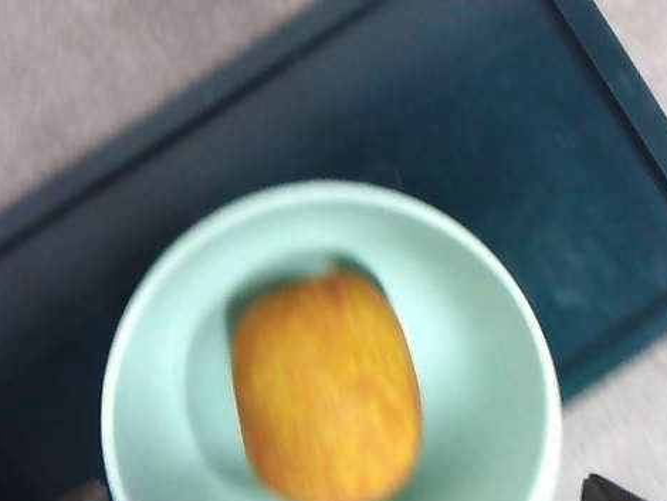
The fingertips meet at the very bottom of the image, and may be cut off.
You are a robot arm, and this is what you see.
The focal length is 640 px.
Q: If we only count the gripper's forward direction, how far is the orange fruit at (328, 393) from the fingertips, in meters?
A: ~0.063 m
